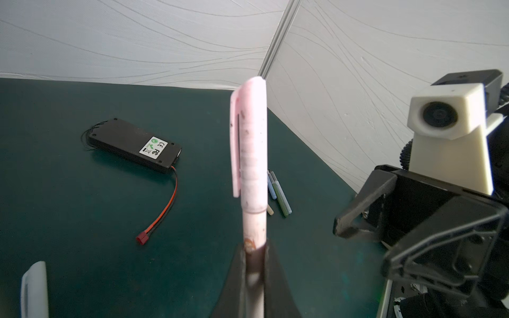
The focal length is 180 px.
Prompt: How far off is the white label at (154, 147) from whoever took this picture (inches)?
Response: 13.5 in

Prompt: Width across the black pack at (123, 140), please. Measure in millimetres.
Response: 65 mm

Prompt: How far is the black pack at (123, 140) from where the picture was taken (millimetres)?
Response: 324 mm

